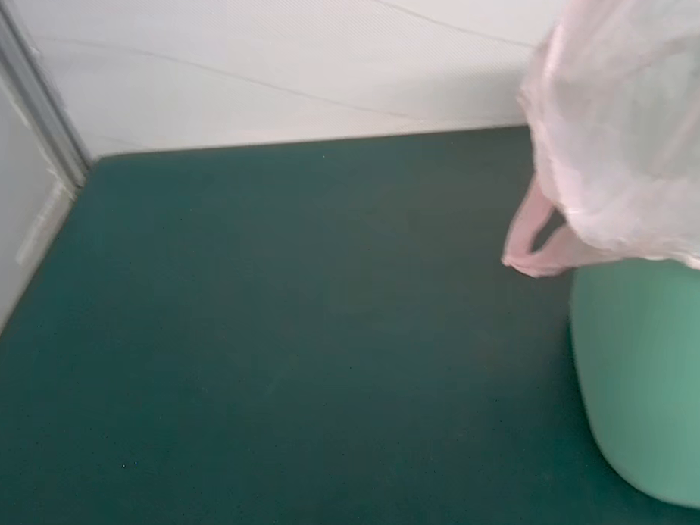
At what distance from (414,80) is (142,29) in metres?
0.277

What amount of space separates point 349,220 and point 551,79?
288 mm

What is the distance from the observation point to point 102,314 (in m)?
0.465

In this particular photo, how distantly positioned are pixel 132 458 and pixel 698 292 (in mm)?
356

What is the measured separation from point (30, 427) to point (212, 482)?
154mm

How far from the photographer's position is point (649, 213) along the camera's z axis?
0.181m

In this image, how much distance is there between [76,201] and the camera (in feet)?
1.908

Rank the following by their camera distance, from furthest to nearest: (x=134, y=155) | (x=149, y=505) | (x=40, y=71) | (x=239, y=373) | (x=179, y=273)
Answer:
(x=134, y=155)
(x=40, y=71)
(x=179, y=273)
(x=239, y=373)
(x=149, y=505)

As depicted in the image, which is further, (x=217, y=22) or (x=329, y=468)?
(x=217, y=22)

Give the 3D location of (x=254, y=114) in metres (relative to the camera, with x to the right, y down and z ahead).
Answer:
(-0.106, -0.156, 0.593)

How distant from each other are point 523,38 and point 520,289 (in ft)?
0.850

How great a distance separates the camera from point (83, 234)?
0.542 meters

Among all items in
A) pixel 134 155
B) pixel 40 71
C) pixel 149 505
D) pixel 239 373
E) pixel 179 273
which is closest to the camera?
pixel 149 505

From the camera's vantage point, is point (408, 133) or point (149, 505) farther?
point (408, 133)

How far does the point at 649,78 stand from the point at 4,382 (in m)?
0.482

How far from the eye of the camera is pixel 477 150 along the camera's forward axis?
571 millimetres

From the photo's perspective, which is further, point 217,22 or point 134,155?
point 134,155

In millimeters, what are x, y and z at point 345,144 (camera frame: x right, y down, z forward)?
(-4, -129, 605)

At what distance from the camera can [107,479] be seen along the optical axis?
0.355 metres

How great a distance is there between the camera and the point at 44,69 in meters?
0.564

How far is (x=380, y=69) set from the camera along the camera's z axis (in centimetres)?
55.1

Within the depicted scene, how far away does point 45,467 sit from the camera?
36.8 centimetres

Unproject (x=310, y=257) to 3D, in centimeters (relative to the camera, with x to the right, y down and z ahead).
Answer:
(-3.5, -0.4, 48.2)
